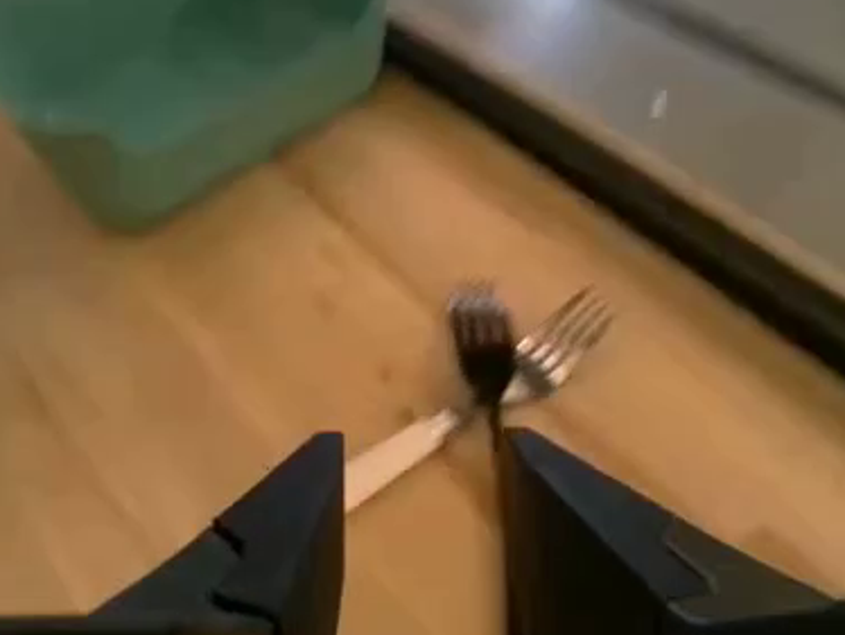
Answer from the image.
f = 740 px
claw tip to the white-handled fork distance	21.4 cm
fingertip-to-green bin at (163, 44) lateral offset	left: 12.7 cm
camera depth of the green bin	43.9 cm
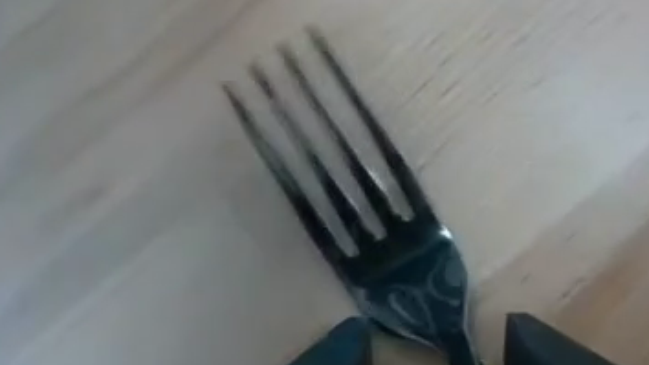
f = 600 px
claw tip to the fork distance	2.0 cm
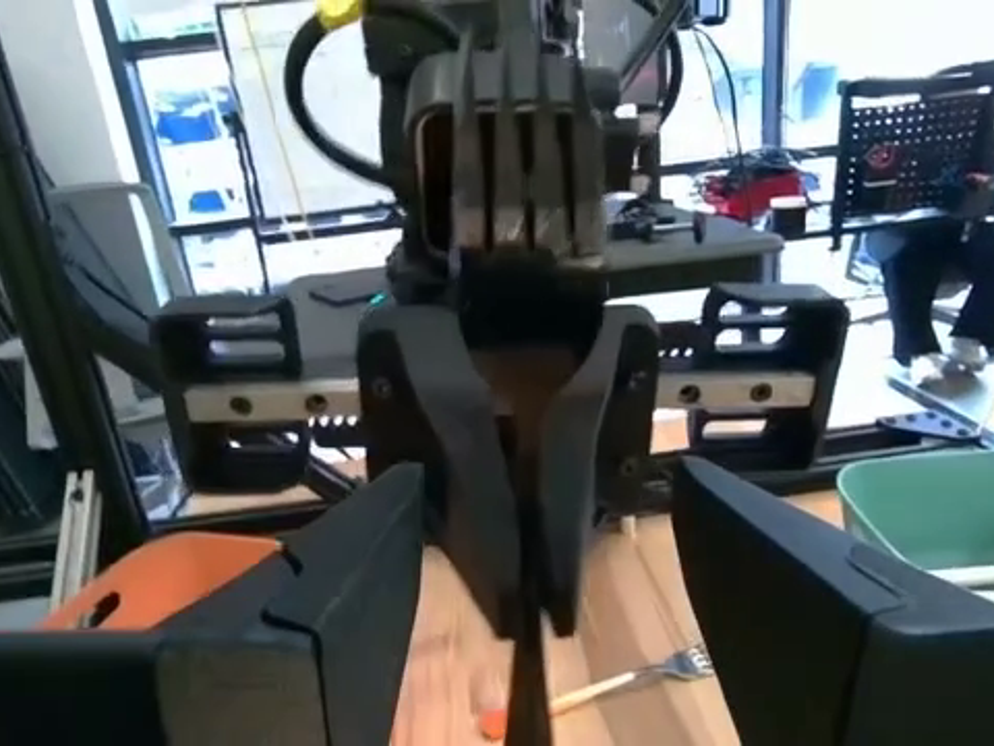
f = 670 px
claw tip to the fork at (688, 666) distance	36.2 cm
